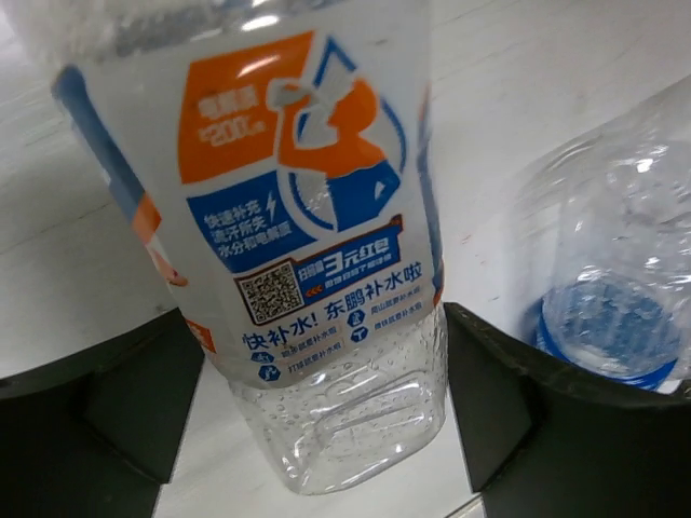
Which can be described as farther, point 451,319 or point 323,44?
point 451,319

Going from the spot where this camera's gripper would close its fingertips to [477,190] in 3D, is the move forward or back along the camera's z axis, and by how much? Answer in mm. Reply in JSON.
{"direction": "forward", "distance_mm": 26}

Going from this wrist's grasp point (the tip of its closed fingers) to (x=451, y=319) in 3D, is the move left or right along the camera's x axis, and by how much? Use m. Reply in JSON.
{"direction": "right", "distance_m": 0.041}

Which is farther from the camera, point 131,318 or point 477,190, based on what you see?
point 477,190

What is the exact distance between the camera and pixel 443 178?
0.16 m

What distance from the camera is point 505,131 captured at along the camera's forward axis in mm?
164

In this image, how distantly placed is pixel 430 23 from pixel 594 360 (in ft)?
0.58

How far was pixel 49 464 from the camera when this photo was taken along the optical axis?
2.74 inches

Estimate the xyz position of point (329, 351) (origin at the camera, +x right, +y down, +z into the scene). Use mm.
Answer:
(-2, 20, 97)

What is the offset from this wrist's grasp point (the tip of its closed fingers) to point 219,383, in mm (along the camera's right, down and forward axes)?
(-43, 33, 24)

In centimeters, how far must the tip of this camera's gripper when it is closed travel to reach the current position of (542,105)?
11.8

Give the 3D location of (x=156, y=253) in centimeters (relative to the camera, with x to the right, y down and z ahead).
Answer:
(-3.3, -0.2, 7.7)

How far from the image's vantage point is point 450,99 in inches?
5.78

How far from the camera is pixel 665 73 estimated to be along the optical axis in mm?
185

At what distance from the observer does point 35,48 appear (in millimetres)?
95

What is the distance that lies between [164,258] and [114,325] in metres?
0.08

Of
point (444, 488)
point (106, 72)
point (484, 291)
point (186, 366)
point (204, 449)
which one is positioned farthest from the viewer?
point (444, 488)

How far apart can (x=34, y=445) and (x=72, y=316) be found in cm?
7.6

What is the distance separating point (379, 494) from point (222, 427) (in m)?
0.16

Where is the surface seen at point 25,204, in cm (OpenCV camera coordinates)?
(-8.2, -1.5, 11.0)

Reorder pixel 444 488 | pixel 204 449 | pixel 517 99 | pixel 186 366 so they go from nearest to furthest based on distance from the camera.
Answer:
pixel 186 366
pixel 517 99
pixel 204 449
pixel 444 488

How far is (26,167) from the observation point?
106mm

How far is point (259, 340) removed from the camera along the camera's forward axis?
89mm

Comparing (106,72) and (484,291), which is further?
(484,291)

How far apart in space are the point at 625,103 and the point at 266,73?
0.623 ft

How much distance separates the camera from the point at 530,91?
0.16 meters

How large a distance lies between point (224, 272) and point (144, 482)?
63 mm
